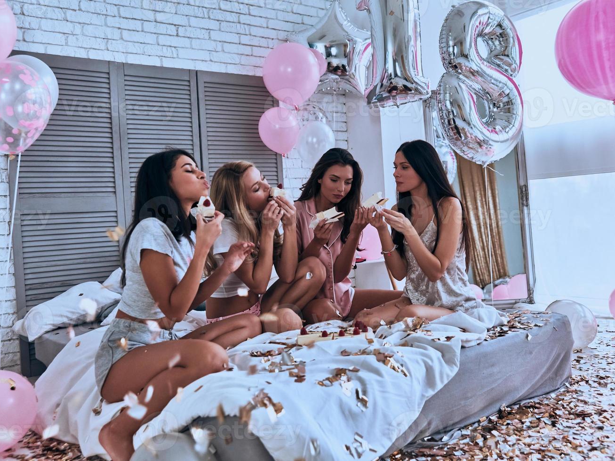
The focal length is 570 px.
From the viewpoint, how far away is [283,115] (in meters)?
4.09

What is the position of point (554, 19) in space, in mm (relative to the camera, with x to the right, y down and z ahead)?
(1785, -1531, 4118)

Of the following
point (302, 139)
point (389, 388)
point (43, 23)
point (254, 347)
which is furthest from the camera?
point (302, 139)

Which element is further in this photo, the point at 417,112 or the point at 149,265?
the point at 417,112

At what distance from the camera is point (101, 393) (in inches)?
71.8

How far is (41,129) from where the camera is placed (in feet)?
8.47

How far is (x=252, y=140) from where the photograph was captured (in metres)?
4.44

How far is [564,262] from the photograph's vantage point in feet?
13.9

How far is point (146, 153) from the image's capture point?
13.0 feet

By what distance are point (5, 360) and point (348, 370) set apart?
257 centimetres

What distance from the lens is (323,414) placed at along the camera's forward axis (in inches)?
61.0

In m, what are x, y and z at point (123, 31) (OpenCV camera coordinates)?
(-1.23, -1.34, 3.87)

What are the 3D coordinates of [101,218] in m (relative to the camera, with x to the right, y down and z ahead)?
(-1.34, -0.08, 3.75)

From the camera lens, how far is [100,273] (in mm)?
3712

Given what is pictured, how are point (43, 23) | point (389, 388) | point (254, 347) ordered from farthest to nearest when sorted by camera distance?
point (43, 23) > point (254, 347) > point (389, 388)

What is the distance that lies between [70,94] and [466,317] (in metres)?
2.84

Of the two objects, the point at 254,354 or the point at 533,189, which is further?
the point at 533,189

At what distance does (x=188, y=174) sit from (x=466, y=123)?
1.63 meters

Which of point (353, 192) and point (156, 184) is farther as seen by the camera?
point (353, 192)

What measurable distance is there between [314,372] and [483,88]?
2.00 m

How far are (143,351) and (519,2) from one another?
153 inches

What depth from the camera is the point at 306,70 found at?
12.7 feet

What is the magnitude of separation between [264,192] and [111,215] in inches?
65.3
